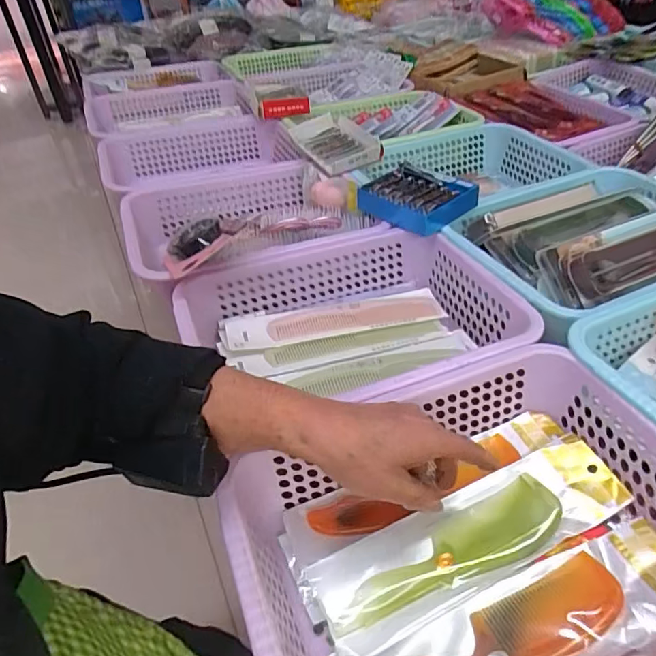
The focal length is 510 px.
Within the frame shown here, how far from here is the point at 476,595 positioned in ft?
1.244

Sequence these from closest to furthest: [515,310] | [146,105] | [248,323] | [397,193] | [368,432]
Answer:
[368,432] < [515,310] < [248,323] < [397,193] < [146,105]

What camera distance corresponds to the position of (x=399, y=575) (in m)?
0.392

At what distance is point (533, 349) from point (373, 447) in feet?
0.724

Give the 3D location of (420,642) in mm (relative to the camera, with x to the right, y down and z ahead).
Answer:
(65, 220, 357)

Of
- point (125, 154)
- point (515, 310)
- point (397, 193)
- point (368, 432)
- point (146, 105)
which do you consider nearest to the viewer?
point (368, 432)

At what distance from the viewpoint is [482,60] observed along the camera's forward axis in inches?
49.59

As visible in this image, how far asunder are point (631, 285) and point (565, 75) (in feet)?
2.944

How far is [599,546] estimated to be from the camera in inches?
15.94

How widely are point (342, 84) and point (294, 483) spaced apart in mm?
1156

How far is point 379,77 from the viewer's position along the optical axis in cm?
124.0

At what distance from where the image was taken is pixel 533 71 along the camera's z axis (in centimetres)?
119.4

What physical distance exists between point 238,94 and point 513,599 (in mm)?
1132

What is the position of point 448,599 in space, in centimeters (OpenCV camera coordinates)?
(8.9, 20.1, 37.7)

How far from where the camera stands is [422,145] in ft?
2.951

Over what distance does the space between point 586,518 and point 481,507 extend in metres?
0.084

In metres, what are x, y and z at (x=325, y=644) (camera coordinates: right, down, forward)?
(-0.002, 0.228, 0.369)

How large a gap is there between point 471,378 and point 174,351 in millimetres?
255

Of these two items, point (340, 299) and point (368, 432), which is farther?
point (340, 299)

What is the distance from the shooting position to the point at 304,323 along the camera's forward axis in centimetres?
60.4

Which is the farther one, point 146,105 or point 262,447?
point 146,105

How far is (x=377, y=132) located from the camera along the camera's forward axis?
3.434 ft

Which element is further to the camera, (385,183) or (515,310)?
(385,183)
